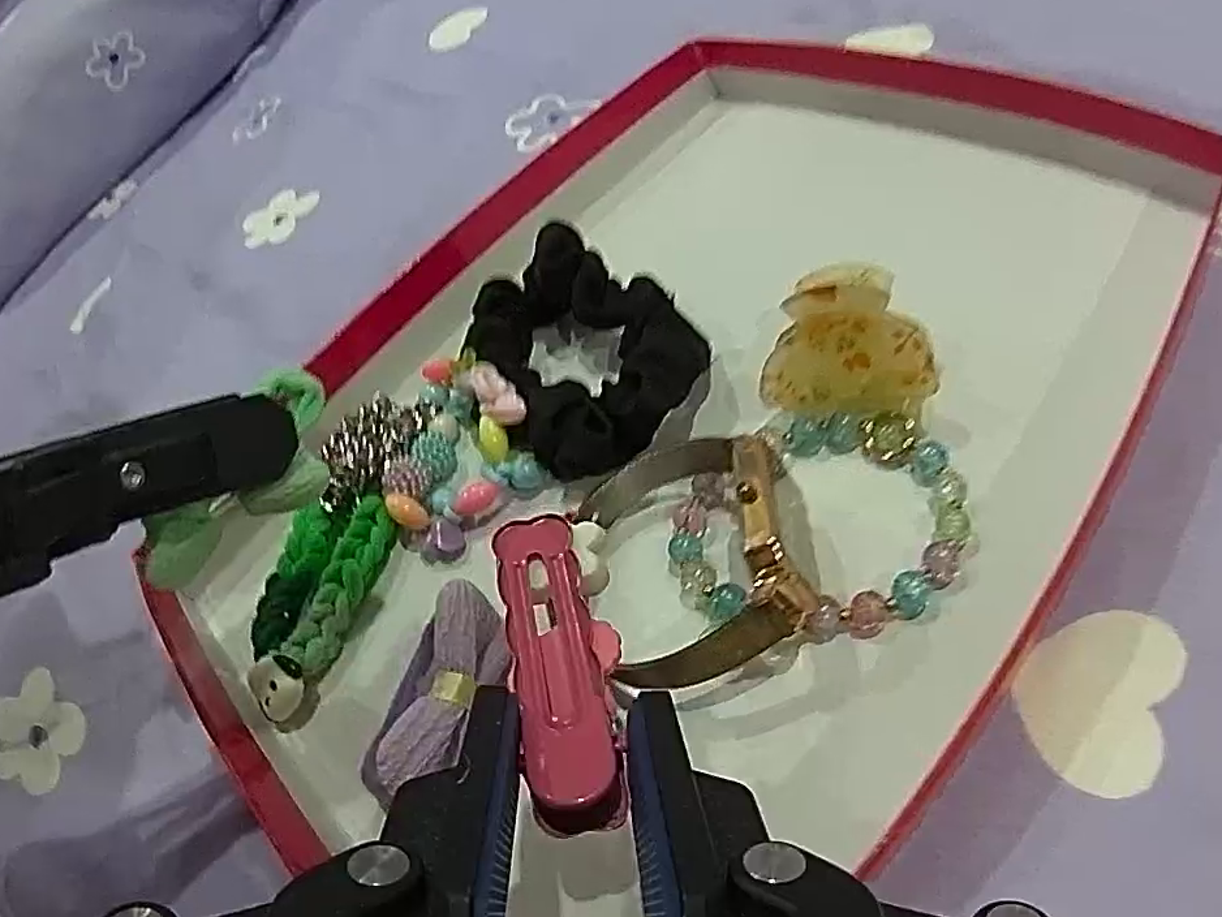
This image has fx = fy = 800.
<question>Compared with the spot now at the image centre, does the red-rimmed shallow box located at (x=1036, y=219) slip out of the picture later or earlier when the camera turns left?
1) earlier 2) later</question>
<answer>1</answer>
<question>If a lamp at the camera lit two equally pale objects, which would get less light, the pink clip or the black scrunchie?
1) the black scrunchie 2) the pink clip</question>
<answer>1</answer>
<question>If the image is read out row by row starting from the top, is the black scrunchie reached after the pink clip?
1) yes 2) no</question>
<answer>2</answer>
